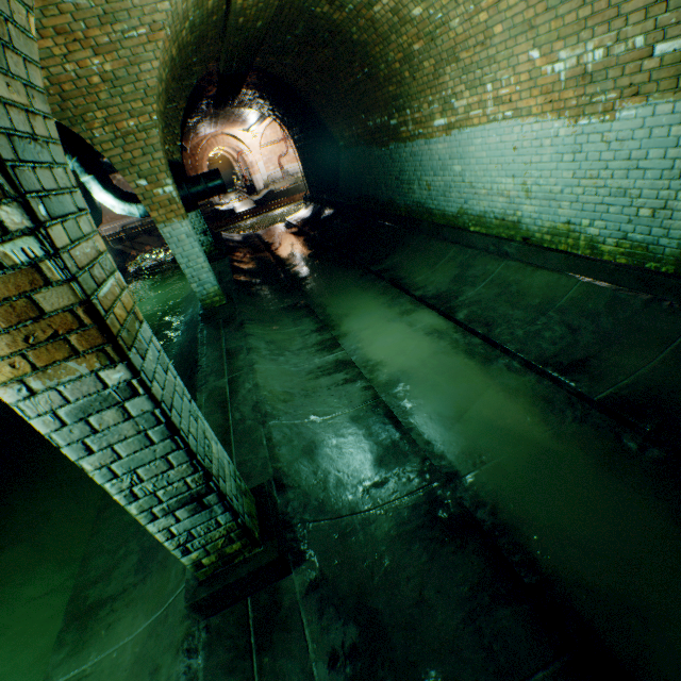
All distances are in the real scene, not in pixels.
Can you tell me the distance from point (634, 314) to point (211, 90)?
11853 millimetres

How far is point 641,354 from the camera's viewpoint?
340cm

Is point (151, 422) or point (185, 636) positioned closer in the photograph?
point (151, 422)

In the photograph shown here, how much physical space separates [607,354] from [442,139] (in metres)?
4.47

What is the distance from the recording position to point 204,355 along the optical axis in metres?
5.36

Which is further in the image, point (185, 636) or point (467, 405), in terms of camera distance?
point (467, 405)

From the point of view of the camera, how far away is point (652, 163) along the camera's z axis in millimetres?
3299

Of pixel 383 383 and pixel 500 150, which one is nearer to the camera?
pixel 383 383

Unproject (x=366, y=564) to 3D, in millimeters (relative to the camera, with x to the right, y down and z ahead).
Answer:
(183, 1576, 2396)

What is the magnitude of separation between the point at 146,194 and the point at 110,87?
1.35 metres

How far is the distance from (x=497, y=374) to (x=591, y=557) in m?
2.01

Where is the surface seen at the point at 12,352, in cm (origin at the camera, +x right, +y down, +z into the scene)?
(-122, 5, 127)

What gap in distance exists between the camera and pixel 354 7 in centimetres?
536

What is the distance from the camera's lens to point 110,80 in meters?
4.25

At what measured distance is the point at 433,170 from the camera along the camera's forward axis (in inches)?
257

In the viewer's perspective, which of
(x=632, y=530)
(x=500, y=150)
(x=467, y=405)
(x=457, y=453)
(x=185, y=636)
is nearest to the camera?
(x=185, y=636)

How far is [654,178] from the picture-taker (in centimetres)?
333

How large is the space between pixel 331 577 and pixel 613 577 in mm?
1827

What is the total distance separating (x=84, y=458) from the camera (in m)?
1.56

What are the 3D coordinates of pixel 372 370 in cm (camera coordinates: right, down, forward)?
(45, 42, 469)

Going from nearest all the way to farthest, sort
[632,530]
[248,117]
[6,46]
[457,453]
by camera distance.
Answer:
[6,46], [632,530], [457,453], [248,117]

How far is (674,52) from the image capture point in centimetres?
284

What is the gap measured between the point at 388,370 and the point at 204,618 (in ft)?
10.4
